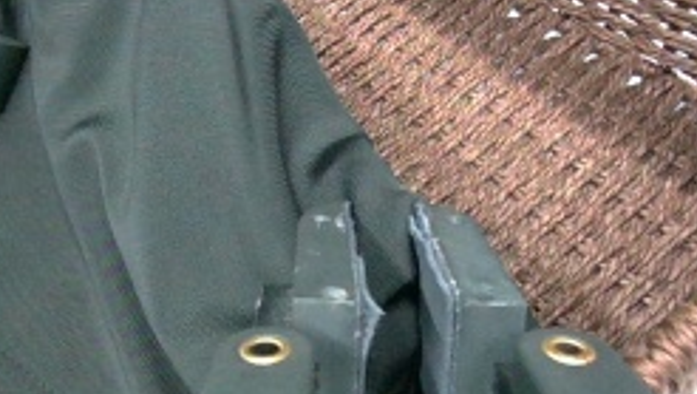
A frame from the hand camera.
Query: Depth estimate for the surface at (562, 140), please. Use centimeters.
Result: 24.5
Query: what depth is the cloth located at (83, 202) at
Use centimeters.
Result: 16.4
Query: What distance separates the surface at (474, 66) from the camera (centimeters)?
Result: 27.5
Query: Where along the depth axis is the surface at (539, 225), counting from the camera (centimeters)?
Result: 22.7
